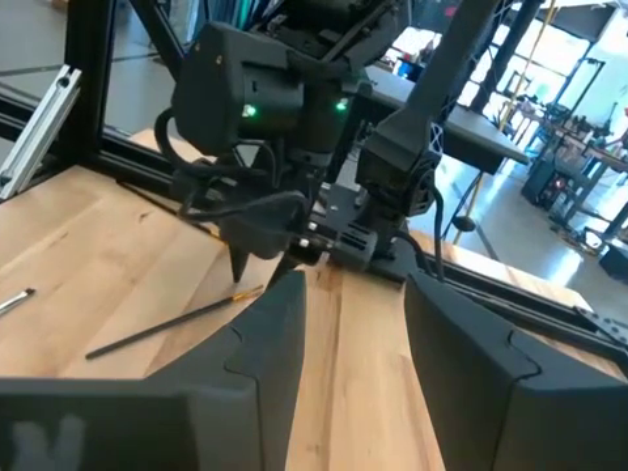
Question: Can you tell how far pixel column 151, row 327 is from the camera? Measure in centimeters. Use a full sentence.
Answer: Pixel column 151, row 327 appears at a camera distance of 33.1 cm.

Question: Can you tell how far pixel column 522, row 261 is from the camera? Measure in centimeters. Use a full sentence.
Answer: Pixel column 522, row 261 appears at a camera distance of 323.7 cm.

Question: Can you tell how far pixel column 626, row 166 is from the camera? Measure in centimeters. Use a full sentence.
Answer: Pixel column 626, row 166 appears at a camera distance of 386.3 cm.

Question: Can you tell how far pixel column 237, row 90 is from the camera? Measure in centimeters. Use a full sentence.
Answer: Pixel column 237, row 90 appears at a camera distance of 24.8 cm.

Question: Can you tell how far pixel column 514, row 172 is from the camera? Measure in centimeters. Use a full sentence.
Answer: Pixel column 514, row 172 appears at a camera distance of 544.2 cm.

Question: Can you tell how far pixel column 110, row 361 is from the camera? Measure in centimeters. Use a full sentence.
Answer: Pixel column 110, row 361 appears at a camera distance of 29.3 cm.

